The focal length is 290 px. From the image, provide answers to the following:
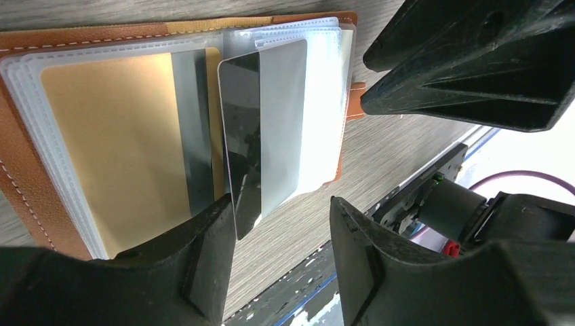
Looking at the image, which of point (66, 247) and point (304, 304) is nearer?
point (66, 247)

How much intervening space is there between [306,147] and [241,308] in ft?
0.443

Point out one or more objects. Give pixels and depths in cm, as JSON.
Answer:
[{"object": "open holder", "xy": [20, 170], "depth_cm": 9.1}, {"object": "grey card", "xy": [271, 129], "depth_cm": 14.5}]

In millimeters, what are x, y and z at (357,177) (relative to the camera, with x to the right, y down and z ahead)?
(59, 11, 247)

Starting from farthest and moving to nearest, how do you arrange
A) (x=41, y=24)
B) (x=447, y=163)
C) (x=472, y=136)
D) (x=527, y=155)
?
(x=527, y=155) → (x=472, y=136) → (x=447, y=163) → (x=41, y=24)

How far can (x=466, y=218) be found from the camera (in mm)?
313

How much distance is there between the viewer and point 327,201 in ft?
0.760

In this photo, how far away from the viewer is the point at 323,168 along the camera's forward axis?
0.631ft

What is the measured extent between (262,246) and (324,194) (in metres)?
0.060

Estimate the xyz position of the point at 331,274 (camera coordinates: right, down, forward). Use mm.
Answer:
(45, 113, 302)

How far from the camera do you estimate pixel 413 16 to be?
0.130m

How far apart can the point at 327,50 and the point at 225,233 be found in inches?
3.80

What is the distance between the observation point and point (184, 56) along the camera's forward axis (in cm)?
10.6

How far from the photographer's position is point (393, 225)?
1.096 ft

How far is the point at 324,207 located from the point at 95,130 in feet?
0.556

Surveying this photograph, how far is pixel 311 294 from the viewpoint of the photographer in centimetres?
29.0

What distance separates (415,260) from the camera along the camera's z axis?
0.064 metres

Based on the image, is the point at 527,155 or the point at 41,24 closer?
the point at 41,24
